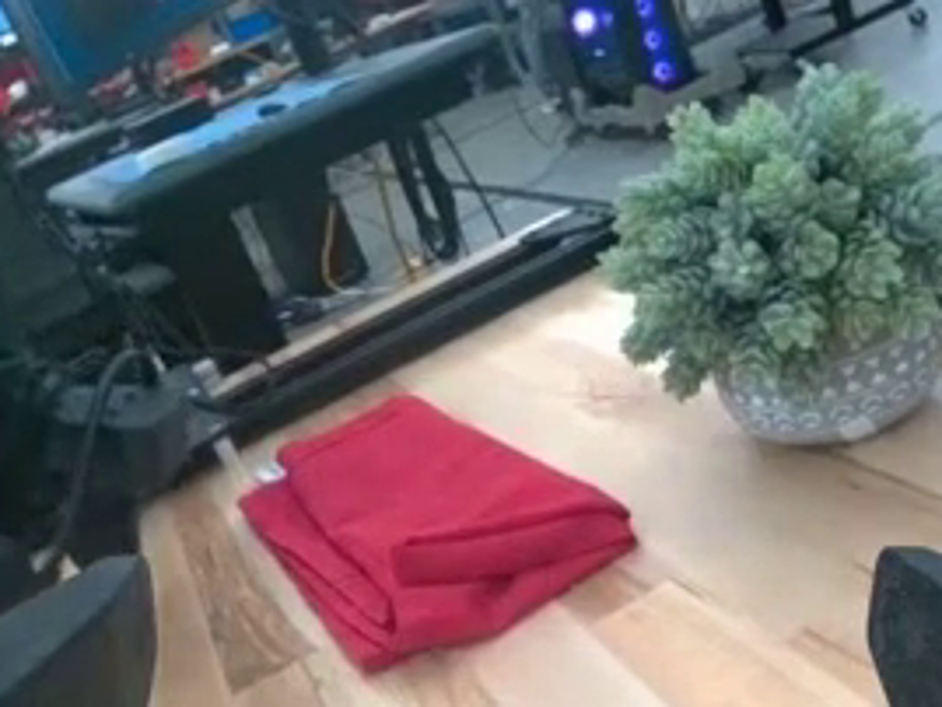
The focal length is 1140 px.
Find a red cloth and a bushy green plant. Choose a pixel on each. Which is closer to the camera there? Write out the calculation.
Red cloth: at (439, 554), depth ≈ 46.3 cm
Bushy green plant: at (796, 250), depth ≈ 40.4 cm
Depths: 40.4 < 46.3
Answer: bushy green plant
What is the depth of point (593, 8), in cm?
419.9
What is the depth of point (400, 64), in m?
1.246
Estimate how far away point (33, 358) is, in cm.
50.5
